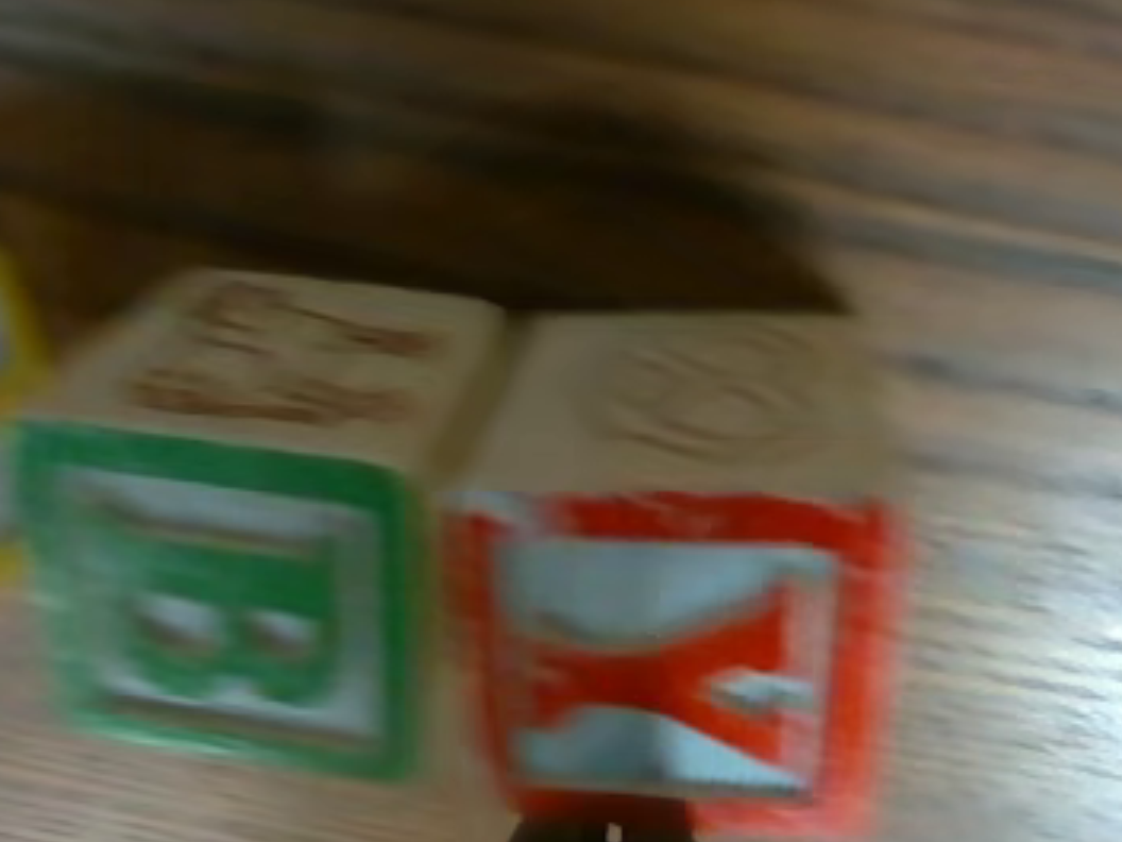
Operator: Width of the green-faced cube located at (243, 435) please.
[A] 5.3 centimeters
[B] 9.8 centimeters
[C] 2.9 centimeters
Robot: C
